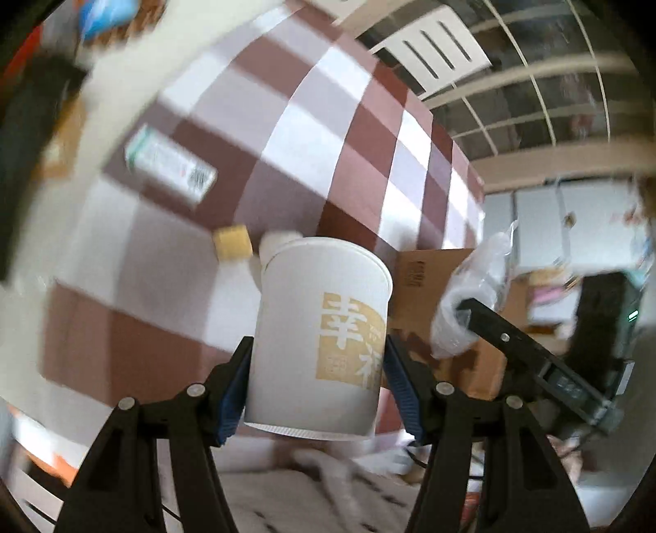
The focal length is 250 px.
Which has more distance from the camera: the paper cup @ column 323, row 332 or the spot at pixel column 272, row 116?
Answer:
The spot at pixel column 272, row 116
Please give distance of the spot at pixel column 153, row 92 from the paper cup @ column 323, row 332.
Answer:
About 334 mm
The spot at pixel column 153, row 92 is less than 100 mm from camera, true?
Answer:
No
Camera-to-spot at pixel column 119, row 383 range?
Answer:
About 181 mm
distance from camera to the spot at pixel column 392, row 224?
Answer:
About 411 mm
